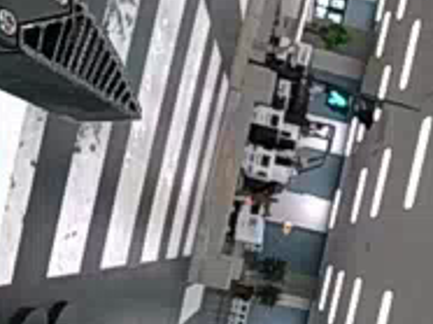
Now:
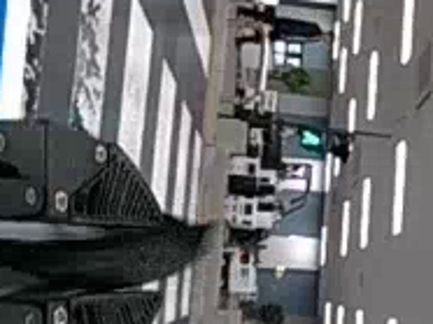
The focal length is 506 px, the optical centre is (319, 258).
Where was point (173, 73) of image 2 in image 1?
[208, 10]
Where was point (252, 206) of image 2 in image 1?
[270, 158]
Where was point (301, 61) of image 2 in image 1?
[342, 18]
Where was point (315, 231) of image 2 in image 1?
[329, 194]
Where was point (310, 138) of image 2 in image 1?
[337, 99]
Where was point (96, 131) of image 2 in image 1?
[124, 58]
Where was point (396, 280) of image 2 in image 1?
[399, 254]
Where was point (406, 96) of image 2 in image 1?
out of view
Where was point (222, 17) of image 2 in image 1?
out of view
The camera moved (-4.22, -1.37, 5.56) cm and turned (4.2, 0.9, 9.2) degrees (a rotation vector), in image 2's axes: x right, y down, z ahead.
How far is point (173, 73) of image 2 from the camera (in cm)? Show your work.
Same point in image 1: (208, 10)
Lens distortion: small
With the camera's turn undone = (208, 10) rotated by (-4.2, -0.9, -9.2) degrees = (169, 74)
Shift in x = 169 - 173 = -4 px, too small to triangulate
Depth ≈ 438.0 cm
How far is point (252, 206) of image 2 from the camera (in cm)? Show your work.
Same point in image 1: (270, 158)
Lens distortion: small
With the camera's turn undone = (270, 158) rotated by (-4.2, -0.9, -9.2) degrees = (250, 205)
Shift in x = 250 - 252 = -2 px, too small to triangulate
Depth ≈ 910.1 cm
